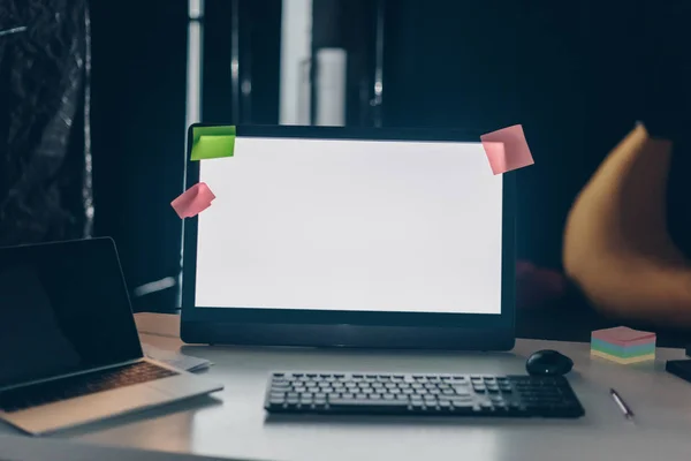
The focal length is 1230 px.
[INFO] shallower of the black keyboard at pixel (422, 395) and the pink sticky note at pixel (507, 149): the black keyboard
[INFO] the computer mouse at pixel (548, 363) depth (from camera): 1.9 m
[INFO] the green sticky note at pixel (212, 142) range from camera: 2.0 m
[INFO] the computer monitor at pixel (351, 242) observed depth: 2.0 m
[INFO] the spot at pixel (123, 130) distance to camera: 2.4 m
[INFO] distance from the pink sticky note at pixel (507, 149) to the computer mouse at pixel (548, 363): 0.4 m
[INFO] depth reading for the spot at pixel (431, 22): 2.2 m
